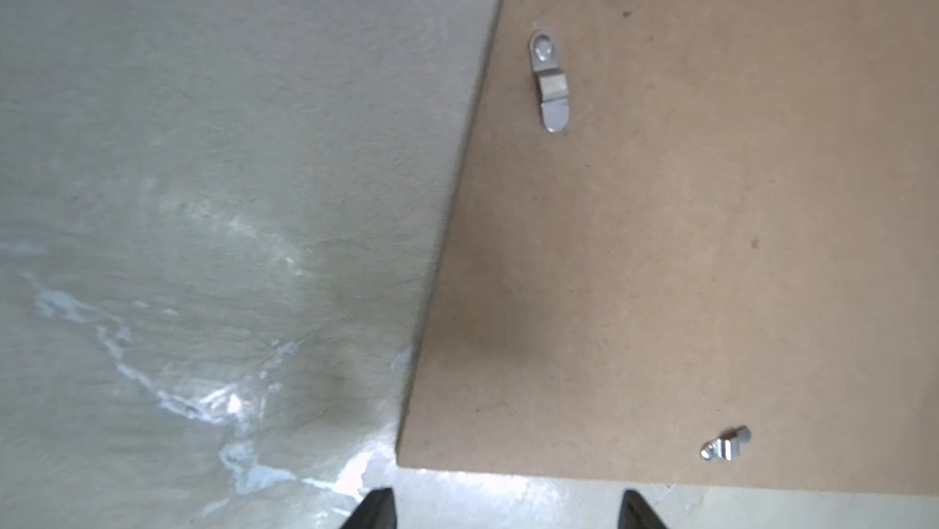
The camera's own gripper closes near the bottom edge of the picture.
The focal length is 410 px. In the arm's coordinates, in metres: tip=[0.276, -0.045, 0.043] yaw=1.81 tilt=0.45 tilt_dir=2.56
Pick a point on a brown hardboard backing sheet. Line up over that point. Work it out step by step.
Brown hardboard backing sheet: pixel (767, 241)
Going straight down, the gripper lands at: (463, 439)
Gap right in the image ≈ 0.114 m
Gap up in the image ≈ 0.055 m
Image right, in the arm's axes = (cos(yaw), sin(yaw)) = (cos(1.81), sin(1.81)) = (-0.237, 0.972)
Image up, in the arm's axes = (-sin(yaw), cos(yaw)) = (-0.972, -0.237)
Move = gap right * image right + gap up * image up = 0.114 * (-0.237, 0.972) + 0.055 * (-0.972, -0.237) = (-0.080, 0.098) m
Target = tip + move = (0.276, -0.045) + (-0.080, 0.098) = (0.196, 0.053) m
Length of the move = sqrt((-0.080)^2 + 0.098^2) = 0.127 m
Lined up before moving (within 0.02 m)? 0.127 >= 0.02, so no
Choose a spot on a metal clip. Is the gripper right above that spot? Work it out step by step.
Metal clip: pixel (545, 53)
Going straight down, the gripper lands at: (463, 439)
Gap right in the image ≈ 0.024 m
Gap up in the image ≈ 0.105 m
Image right, in the arm's axes = (cos(yaw), sin(yaw)) = (cos(1.81), sin(1.81)) = (-0.237, 0.972)
Image up, in the arm's axes = (-sin(yaw), cos(yaw)) = (-0.972, -0.237)
Move = gap right * image right + gap up * image up = 0.024 * (-0.237, 0.972) + 0.105 * (-0.972, -0.237) = (-0.108, -0.002) m
Target = tip + move = (0.276, -0.045) + (-0.108, -0.002) = (0.168, -0.047) m
Length of the move = sqrt((-0.108)^2 + (-0.002)^2) = 0.108 m
Lined up (within 0.02 m)? 0.108 >= 0.02, so no
